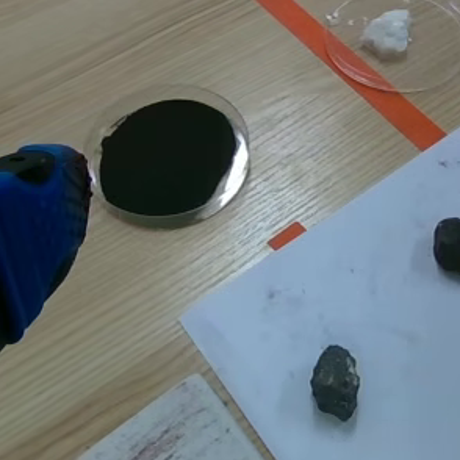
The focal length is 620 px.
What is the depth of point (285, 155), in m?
0.341
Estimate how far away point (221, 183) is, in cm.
32.6
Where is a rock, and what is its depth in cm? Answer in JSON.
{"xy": [335, 380], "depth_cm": 25.1}
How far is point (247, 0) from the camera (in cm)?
41.7
